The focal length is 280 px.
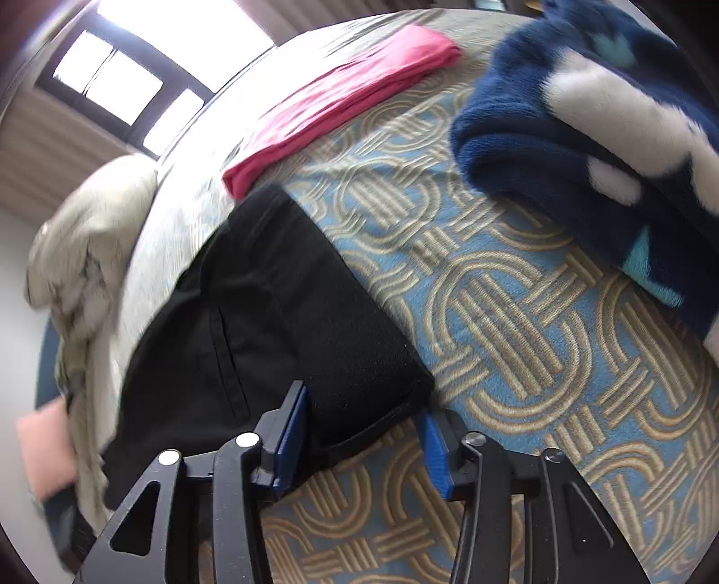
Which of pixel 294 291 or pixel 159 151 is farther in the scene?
pixel 159 151

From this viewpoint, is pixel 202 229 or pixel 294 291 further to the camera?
pixel 202 229

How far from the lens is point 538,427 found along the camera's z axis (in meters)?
0.101

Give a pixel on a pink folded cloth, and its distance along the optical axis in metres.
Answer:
(342, 99), 0.215 metres

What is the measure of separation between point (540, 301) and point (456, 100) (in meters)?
0.184

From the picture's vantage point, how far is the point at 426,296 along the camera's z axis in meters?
0.146

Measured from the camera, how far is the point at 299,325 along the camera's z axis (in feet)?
0.474

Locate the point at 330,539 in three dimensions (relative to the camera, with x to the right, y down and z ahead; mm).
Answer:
(-18, 128, 122)

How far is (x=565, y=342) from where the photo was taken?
10.5 centimetres

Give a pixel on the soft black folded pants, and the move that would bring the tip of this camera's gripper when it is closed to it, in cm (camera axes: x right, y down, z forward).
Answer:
(279, 324), offset (-5.0, -3.2, 3.3)

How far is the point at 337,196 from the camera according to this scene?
20.2 cm

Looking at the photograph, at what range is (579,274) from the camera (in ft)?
0.355

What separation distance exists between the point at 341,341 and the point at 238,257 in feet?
0.368

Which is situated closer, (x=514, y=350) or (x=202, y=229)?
(x=514, y=350)

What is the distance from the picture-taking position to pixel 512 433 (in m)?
0.106

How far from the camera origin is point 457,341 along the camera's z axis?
0.132 metres

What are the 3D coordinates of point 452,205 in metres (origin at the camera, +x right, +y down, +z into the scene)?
(0.055, -0.067, 0.153)

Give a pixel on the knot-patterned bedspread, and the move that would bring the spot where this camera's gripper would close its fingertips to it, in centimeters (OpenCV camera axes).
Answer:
(517,315), offset (7.5, -3.7, -0.9)

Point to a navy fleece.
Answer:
(584, 126)

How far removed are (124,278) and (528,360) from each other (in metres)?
0.870

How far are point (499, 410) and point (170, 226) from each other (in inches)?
21.78
